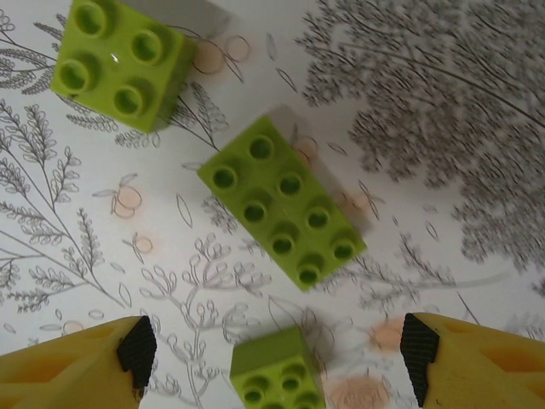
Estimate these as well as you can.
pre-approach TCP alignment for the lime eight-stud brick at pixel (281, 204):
0.1 cm to the right, 2.1 cm up
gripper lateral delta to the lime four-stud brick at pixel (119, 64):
4.6 cm to the left
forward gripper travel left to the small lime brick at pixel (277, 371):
2.2 cm
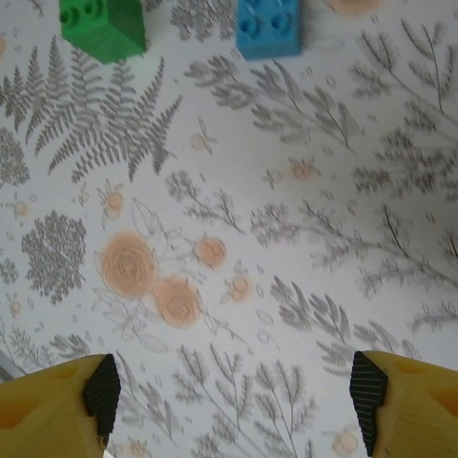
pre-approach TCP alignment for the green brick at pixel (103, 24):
6.8 cm to the left, 8.7 cm up
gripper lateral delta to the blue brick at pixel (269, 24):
1.9 cm to the right
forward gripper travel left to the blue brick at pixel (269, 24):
14.0 cm
